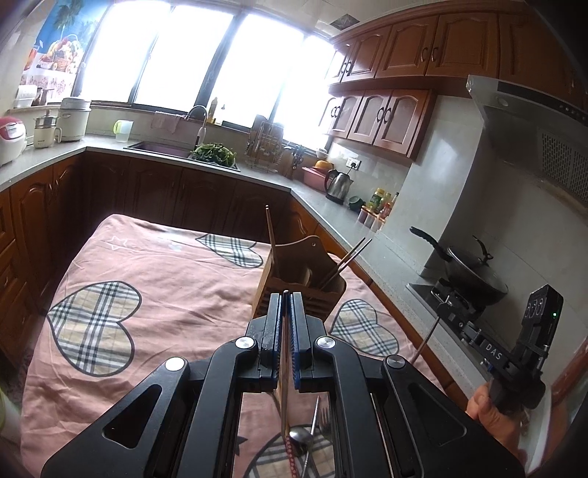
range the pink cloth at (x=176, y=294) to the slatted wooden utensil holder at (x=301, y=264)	25.6 cm
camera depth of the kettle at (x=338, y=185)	161.5 cm
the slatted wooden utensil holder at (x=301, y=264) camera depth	43.9 cm
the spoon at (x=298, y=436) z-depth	23.1 cm
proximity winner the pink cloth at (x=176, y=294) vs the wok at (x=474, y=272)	the pink cloth
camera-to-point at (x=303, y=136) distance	207.6 cm
